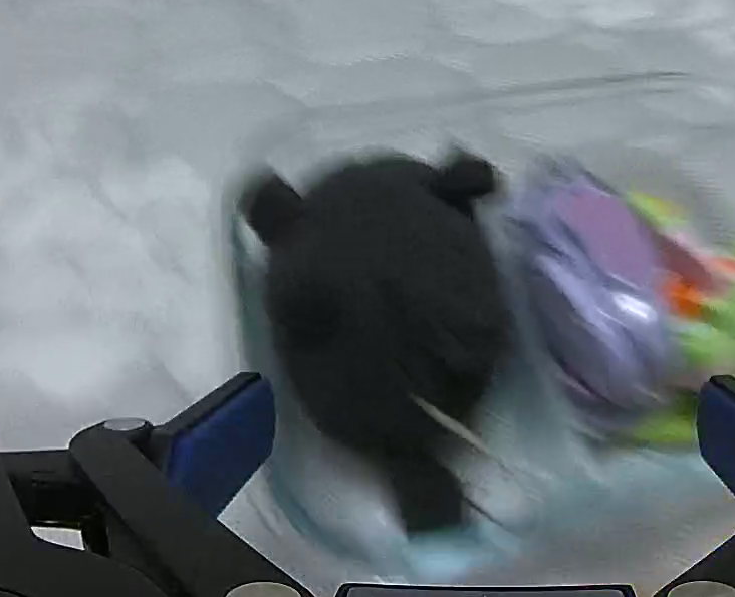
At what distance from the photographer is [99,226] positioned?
10.56 inches

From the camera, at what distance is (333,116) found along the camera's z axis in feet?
0.99

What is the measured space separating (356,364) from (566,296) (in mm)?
58

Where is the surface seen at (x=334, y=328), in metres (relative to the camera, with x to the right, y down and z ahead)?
(-0.008, 0.007, 0.180)

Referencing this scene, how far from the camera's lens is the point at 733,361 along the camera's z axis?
7.94 inches

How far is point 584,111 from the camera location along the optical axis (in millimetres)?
309

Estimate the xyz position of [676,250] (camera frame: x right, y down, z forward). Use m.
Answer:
(0.092, -0.013, 0.211)

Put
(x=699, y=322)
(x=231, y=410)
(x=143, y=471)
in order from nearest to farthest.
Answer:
(x=143, y=471)
(x=231, y=410)
(x=699, y=322)

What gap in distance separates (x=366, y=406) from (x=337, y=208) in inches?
2.17

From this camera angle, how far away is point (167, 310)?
0.25 metres

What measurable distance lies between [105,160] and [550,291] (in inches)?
7.32

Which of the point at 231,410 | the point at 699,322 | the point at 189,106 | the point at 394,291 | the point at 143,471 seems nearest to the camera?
the point at 143,471

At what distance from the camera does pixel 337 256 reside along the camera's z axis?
0.622ft

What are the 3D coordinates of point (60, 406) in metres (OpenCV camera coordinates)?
(-0.100, 0.037, 0.229)

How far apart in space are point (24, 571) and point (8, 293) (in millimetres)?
207

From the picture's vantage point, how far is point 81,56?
32.1 centimetres

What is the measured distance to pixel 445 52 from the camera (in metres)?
0.33

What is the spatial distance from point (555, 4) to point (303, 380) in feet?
0.86

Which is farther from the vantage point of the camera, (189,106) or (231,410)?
(189,106)

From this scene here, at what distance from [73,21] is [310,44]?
123 mm

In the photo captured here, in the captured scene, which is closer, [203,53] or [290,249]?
[290,249]

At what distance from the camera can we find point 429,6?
1.137 feet
